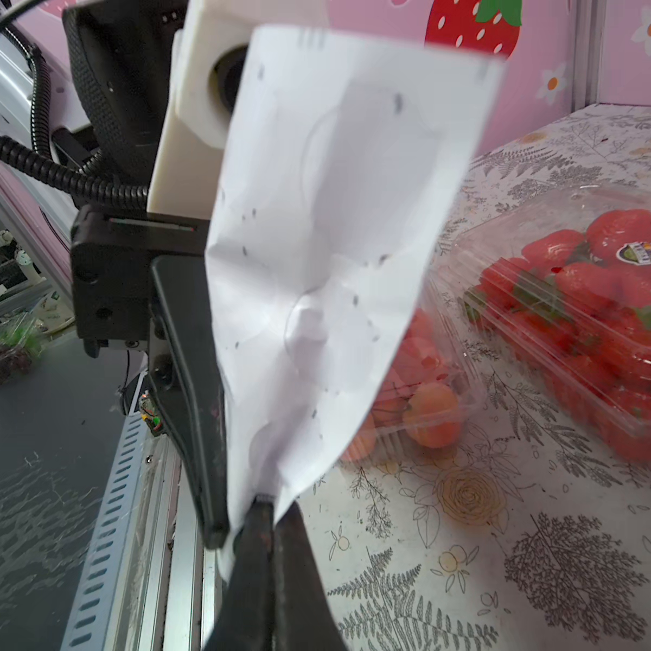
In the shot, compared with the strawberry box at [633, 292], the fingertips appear lower.
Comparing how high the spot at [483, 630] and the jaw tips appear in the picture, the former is lower.
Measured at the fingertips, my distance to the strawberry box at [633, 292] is 0.285 metres.
